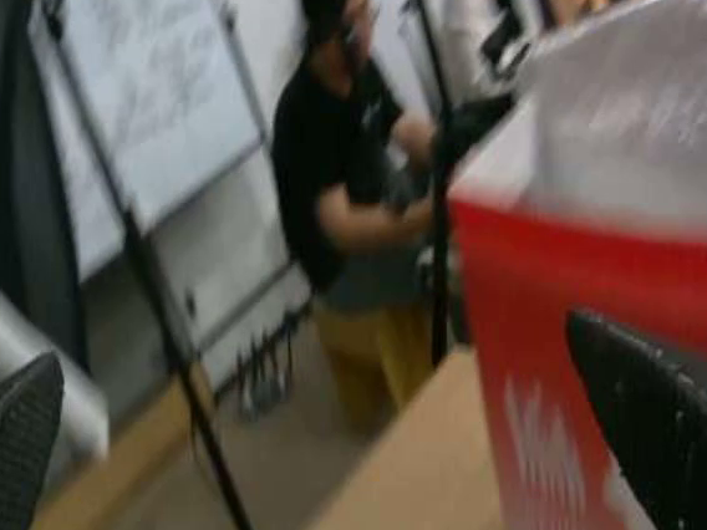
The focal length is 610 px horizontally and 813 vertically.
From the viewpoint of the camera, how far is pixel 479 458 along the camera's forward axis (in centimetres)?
58.6

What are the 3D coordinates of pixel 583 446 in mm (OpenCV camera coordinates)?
(90, 55, 257)

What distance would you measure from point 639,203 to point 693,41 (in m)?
0.071

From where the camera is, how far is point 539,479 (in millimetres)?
279

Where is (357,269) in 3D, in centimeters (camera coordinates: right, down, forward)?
(0.6, 1.2, 157.3)

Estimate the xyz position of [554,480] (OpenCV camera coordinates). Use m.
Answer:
(0.084, 0.070, 0.273)

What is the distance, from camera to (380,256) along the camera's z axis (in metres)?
1.565

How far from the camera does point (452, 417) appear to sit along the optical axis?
638 millimetres

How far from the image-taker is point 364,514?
56.4cm

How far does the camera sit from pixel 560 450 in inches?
10.42

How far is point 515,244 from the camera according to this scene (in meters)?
0.247

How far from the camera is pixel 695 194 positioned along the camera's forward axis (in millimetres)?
385

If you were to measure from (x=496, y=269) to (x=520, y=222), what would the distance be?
0.021 meters

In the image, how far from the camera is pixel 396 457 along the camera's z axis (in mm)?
617
